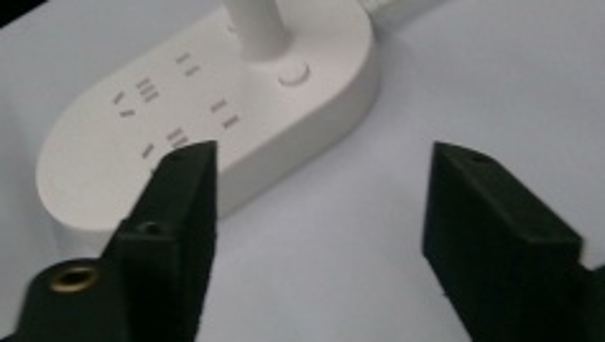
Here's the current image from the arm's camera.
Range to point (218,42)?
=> around 282 millimetres
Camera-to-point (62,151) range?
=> around 265 millimetres
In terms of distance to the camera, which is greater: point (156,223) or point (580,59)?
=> point (580,59)
